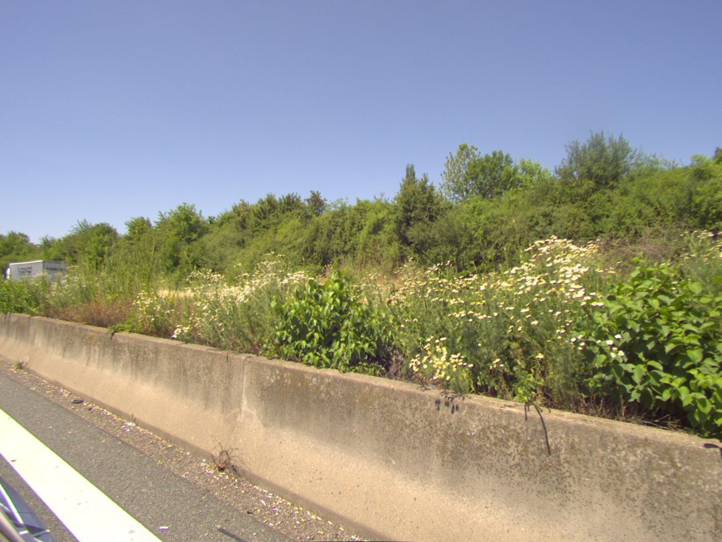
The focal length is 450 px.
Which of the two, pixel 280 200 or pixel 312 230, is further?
pixel 280 200

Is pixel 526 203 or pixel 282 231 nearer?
pixel 526 203

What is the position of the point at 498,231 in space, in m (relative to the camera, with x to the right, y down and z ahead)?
(8.56, -2.43, 28.00)

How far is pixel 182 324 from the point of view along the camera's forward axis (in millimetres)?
5288

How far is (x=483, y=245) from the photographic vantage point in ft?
91.5

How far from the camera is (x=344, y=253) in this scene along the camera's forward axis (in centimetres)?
3719

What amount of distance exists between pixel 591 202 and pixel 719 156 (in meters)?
6.99

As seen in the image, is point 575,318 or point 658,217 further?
point 658,217

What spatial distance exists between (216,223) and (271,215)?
24892 millimetres

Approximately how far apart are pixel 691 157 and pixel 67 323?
2801 centimetres

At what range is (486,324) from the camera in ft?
11.7

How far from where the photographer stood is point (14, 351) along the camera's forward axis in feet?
26.2

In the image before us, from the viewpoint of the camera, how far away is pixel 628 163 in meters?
26.3

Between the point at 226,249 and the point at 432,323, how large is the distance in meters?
45.3

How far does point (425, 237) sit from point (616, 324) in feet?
83.5

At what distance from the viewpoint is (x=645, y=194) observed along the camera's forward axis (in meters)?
23.7

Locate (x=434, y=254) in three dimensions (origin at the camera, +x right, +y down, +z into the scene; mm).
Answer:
(4455, -963, 27397)

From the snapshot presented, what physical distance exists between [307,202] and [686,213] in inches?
1118

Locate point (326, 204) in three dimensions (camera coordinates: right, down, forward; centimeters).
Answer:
(-317, -592, 4155)

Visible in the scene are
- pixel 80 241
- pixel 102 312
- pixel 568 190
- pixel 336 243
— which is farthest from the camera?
pixel 80 241

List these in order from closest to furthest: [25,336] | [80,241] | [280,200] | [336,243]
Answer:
[25,336] → [336,243] → [280,200] → [80,241]

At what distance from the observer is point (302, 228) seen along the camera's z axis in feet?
134

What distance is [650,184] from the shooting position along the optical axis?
24.6 metres
